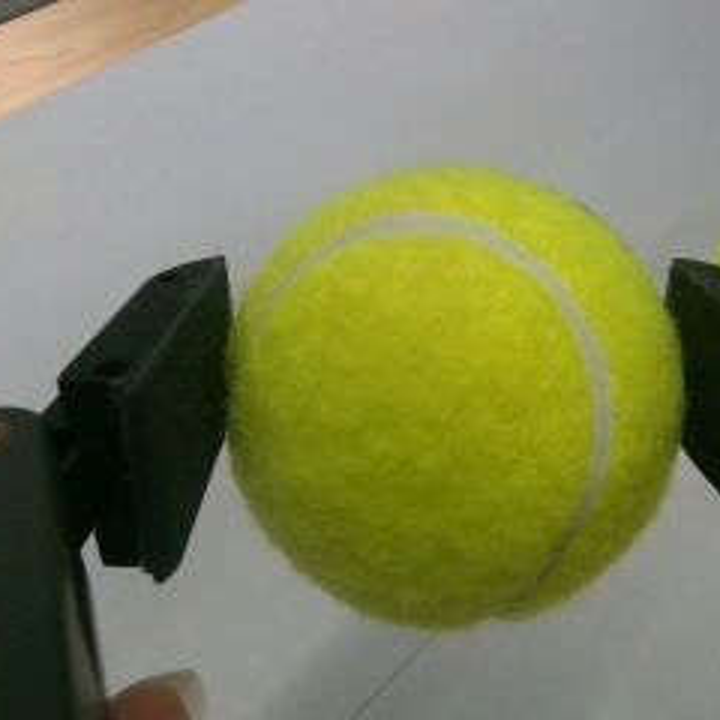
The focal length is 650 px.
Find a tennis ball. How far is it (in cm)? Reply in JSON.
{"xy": [454, 379], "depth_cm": 8.0}
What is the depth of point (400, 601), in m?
0.090
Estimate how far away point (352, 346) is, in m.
0.083
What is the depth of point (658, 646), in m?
0.201
